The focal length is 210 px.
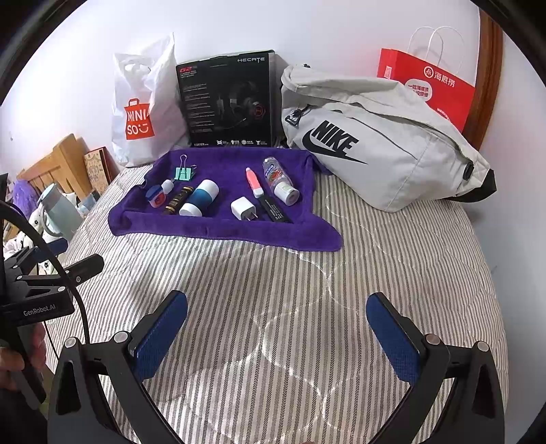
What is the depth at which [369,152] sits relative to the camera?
28.7cm

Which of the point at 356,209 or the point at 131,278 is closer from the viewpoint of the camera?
the point at 131,278

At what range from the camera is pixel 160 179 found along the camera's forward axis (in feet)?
1.284

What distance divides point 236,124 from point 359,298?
427 millimetres

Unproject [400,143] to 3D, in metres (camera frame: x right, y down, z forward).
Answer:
(0.179, -0.129, 0.249)

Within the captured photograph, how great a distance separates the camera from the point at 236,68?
323 millimetres

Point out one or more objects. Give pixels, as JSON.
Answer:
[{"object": "prongs", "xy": [251, 216]}]

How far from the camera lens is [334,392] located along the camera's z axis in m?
0.171

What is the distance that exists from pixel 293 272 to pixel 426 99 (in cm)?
44.5

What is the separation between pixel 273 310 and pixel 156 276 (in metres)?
0.177

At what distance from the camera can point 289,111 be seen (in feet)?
1.315

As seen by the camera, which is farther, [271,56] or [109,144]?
[109,144]

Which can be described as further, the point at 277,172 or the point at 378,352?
the point at 277,172

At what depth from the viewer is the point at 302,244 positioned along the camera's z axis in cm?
28.1

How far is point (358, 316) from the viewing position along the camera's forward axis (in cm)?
22.8

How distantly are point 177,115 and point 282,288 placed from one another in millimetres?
449

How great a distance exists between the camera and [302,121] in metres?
0.377

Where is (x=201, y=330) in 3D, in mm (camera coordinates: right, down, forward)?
(-90, 116, 219)
